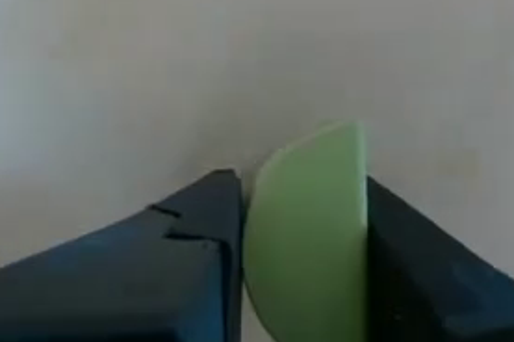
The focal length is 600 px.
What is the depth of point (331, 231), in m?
0.085
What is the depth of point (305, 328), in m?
0.080
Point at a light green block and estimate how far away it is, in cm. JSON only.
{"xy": [303, 249], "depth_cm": 8.2}
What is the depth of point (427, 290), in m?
0.064
